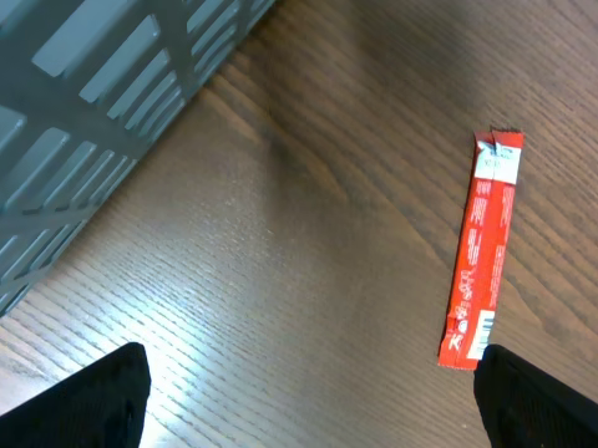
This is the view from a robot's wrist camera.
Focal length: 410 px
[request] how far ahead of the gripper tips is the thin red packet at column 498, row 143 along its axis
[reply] 18.9 cm
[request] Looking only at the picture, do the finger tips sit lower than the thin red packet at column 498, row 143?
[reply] yes
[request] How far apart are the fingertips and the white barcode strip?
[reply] 20.1 cm
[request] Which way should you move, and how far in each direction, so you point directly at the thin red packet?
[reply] 12.4 cm to the right; 0.4 cm up
